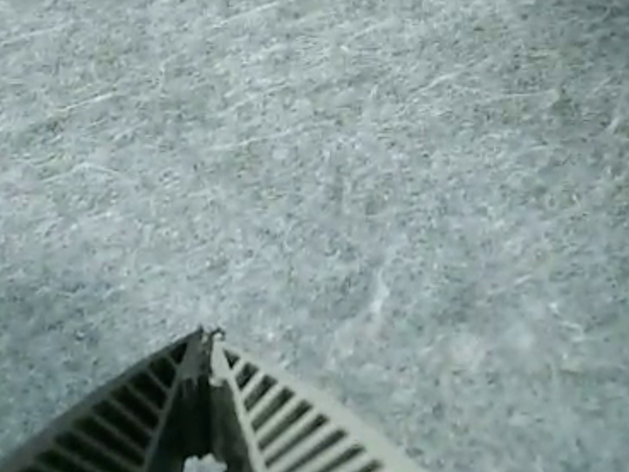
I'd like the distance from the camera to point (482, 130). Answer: Approx. 19.5 centimetres.
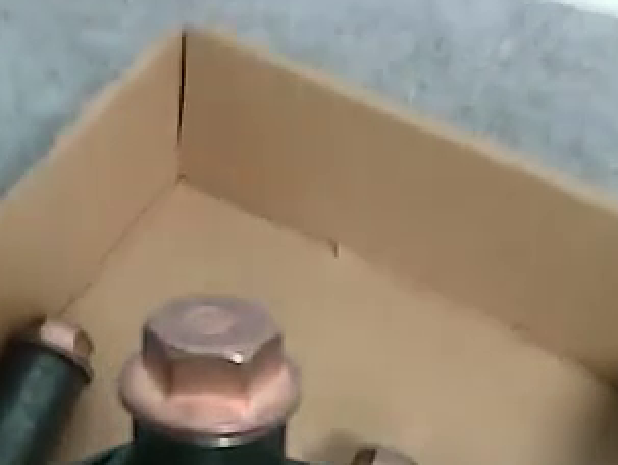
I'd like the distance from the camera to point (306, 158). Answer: Approx. 22.7 centimetres.
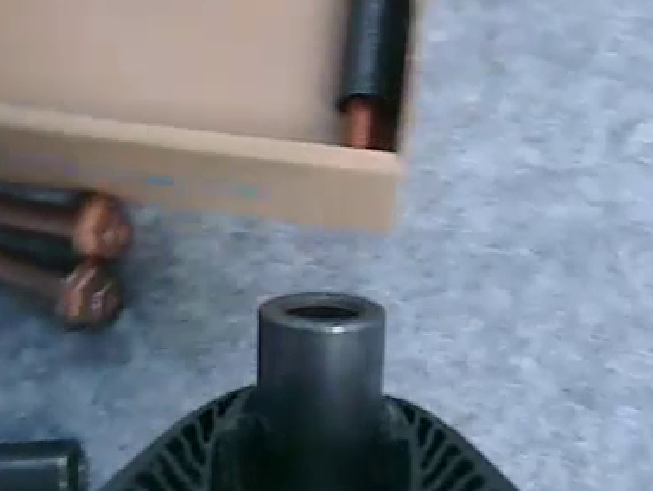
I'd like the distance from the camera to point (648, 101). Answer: Approx. 23.0 centimetres.
